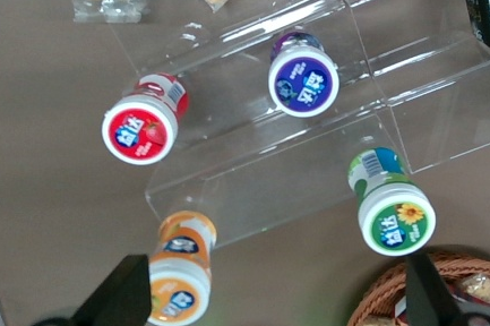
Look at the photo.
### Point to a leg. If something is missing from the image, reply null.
null

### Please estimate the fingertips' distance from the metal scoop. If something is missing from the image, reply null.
null

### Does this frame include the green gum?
Yes.

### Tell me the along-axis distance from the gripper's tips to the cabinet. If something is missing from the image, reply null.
null

